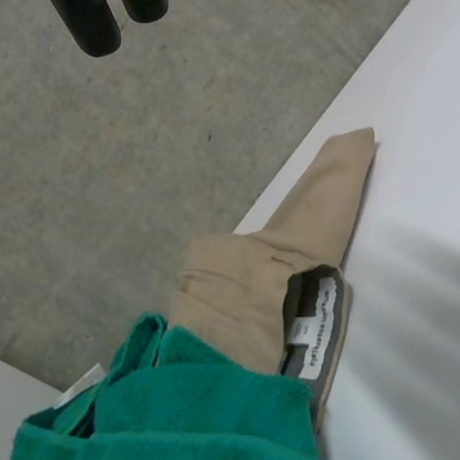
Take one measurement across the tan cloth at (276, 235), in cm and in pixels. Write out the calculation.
True size ≈ 19.8 cm
Edges: (213, 345), (334, 137)
Apparent size = √((334 - 213)² + (345 - 137)²) = 241 px
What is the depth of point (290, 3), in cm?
65.3
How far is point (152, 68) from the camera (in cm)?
60.9
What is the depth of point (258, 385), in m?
0.286
